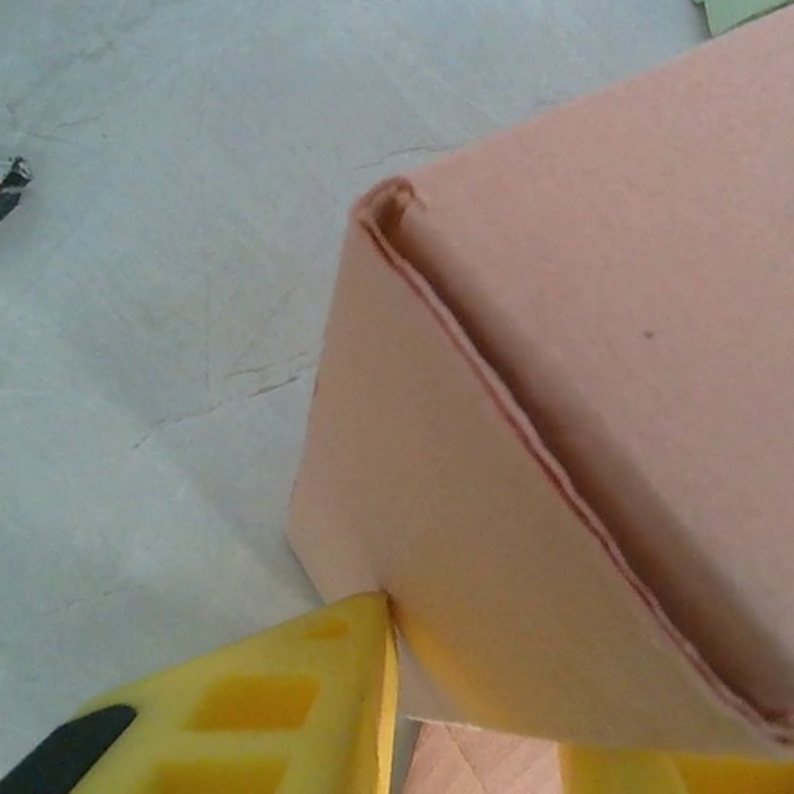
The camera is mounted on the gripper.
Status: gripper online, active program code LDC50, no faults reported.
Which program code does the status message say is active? LDC50
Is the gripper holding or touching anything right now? Yes, its yellow fingers appear to be touching a pinkish cardboard box.
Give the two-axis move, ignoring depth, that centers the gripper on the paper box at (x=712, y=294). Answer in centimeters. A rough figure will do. 2 cm to the right, 5 cm up
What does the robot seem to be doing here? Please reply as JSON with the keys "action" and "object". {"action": "gripping or handling", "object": "box"}
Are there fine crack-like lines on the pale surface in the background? Yes, thin crack-like lines run across the pale surface.
